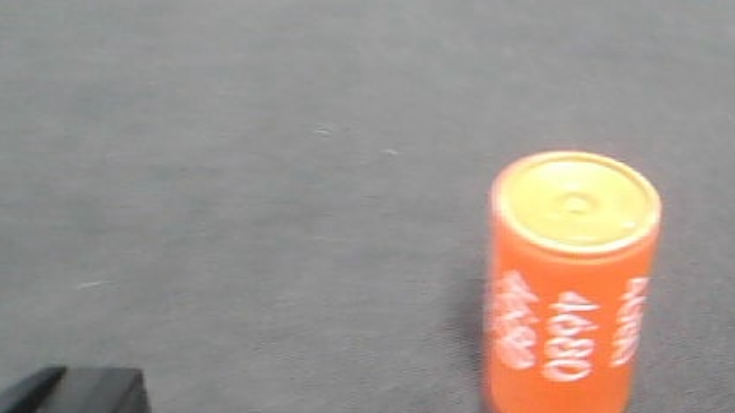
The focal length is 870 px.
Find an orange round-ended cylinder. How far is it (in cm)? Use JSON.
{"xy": [573, 216], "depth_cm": 23.6}
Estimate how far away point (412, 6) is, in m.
0.52
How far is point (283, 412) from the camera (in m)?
0.28
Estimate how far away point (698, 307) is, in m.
0.33
